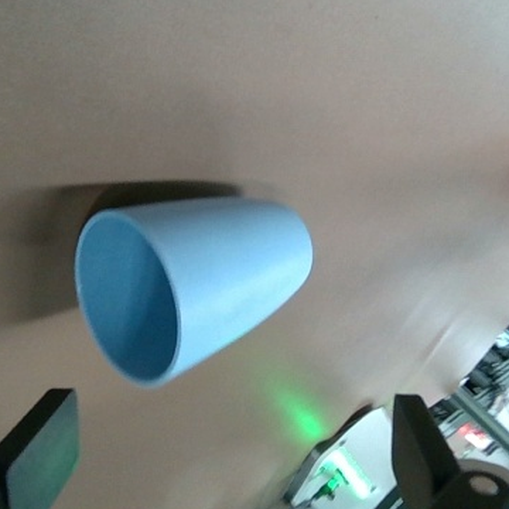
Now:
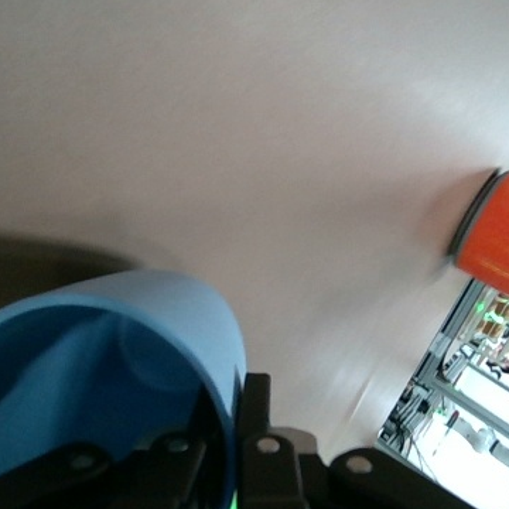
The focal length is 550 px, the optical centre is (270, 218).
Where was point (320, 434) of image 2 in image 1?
[392, 369]
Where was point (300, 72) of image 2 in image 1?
[363, 54]
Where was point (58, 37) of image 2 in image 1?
[163, 45]
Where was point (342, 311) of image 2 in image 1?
[414, 259]
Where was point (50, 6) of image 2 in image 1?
[158, 25]
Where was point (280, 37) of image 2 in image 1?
[343, 28]
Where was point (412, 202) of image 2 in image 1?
[494, 164]
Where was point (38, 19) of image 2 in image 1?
[150, 34]
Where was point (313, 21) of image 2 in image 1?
[375, 12]
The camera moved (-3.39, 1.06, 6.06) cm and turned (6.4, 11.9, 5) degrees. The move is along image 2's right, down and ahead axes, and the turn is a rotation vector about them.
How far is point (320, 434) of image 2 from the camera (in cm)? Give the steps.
In image 1: (392, 369)
Lens distortion: small
With the camera's turn undone = (392, 369) rotated by (-6.4, -11.9, -5) degrees = (294, 426)
Parallax in x = 294 - 320 = -26 px
Pixels from centre = 294 - 270 = 24 px
Depth = (focal length * move right - pixels from centre * move ahead) / parallax = (550 * (-3.39) - 24 * 6.06) / (-26) = (-1864.5 - 145.44) / (-26) = -2009.94 / (-26) = 77.3 cm
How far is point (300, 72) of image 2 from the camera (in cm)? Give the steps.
In image 1: (363, 54)
Lens distortion: small
With the camera's turn undone = (363, 54) rotated by (-6.4, -11.9, -5) degrees = (236, 118)
Parallax in x = 236 - 300 = -64 px
Pixels from centre = 236 - 270 = -34 px
Depth = (focal length * move right - pixels from centre * move ahead) / parallax = (550 * (-3.39) - (-34) * 6.06) / (-64) = (-1864.5 - (-206.04)) / (-64) = -1658.46 / (-64) = 25.9 cm
